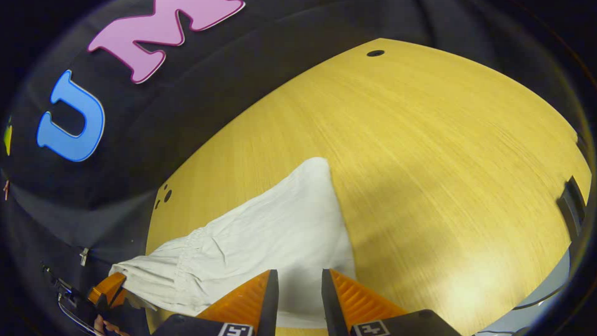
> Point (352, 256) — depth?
7.8 inches
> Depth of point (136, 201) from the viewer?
25.1 inches
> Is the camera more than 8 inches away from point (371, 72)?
yes
